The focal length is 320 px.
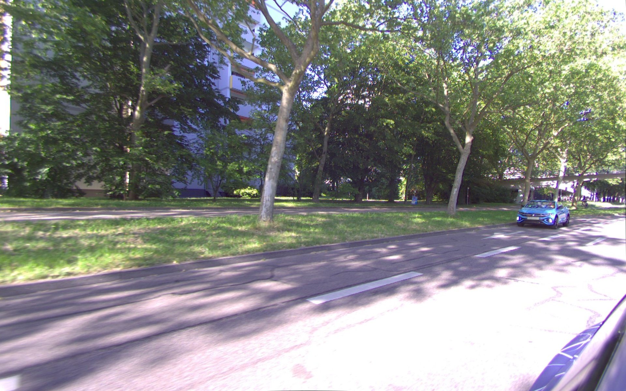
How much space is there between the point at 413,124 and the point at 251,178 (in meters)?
12.7

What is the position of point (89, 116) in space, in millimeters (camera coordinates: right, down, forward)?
(-11601, -3847, 17123)

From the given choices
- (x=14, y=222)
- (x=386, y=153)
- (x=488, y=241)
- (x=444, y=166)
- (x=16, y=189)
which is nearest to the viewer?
(x=14, y=222)

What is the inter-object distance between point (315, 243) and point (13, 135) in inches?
764

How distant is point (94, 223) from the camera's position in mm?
8942

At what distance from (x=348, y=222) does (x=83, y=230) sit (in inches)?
335

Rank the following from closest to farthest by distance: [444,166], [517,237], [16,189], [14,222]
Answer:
[14,222]
[517,237]
[16,189]
[444,166]

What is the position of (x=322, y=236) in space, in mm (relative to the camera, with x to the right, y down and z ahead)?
(417, 1272, 9682)

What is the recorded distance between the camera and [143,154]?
1616 centimetres

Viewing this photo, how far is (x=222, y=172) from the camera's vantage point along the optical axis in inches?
754

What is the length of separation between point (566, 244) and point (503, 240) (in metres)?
1.79

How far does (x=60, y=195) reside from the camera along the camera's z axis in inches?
603

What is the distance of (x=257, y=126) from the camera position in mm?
17575

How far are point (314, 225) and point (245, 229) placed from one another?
2.64 meters

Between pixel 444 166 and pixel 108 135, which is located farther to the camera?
pixel 444 166

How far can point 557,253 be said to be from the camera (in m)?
8.90

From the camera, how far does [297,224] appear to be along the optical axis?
451 inches

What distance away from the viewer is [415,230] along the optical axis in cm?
1230

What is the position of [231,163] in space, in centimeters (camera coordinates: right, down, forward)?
(-463, -165, 1931)

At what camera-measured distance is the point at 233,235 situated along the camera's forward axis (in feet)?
29.7

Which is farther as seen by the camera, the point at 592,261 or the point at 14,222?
the point at 14,222

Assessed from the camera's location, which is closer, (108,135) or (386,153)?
(108,135)

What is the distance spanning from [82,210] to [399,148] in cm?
1819
